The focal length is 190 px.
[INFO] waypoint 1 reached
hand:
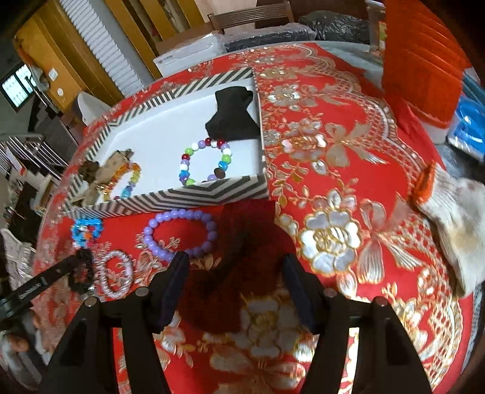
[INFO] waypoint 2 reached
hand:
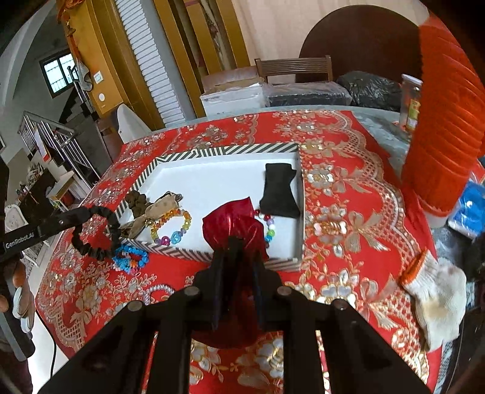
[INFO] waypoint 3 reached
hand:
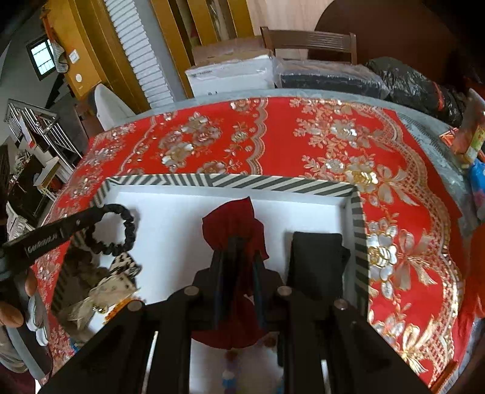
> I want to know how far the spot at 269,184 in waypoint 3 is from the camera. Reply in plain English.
17.7 cm, roughly.
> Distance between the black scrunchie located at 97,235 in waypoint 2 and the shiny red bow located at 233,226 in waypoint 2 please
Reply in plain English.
Just about 37.7 cm.
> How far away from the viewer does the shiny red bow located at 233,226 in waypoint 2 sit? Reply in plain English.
I'd estimate 13.1 cm.
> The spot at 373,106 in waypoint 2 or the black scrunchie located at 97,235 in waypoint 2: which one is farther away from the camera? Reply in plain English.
That would be the spot at 373,106 in waypoint 2.
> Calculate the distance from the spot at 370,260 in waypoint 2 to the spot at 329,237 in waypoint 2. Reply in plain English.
That's roughly 6.5 cm.
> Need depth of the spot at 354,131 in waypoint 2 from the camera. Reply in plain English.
36.2 cm.
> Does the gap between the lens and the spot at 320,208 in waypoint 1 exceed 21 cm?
No
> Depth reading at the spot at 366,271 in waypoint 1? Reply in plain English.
10.3 cm or so.
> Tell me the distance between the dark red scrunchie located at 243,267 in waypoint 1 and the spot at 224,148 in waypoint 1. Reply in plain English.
Approximately 12.2 cm.
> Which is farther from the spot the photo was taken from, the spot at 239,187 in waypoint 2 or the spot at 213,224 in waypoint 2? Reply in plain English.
the spot at 239,187 in waypoint 2
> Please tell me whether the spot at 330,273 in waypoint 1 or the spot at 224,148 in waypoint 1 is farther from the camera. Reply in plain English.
Looks like the spot at 224,148 in waypoint 1.
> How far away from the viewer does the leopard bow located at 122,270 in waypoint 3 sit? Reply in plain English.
The camera is 17.2 cm from the leopard bow located at 122,270 in waypoint 3.
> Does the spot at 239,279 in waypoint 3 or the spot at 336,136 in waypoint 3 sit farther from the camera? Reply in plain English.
I'd go with the spot at 336,136 in waypoint 3.
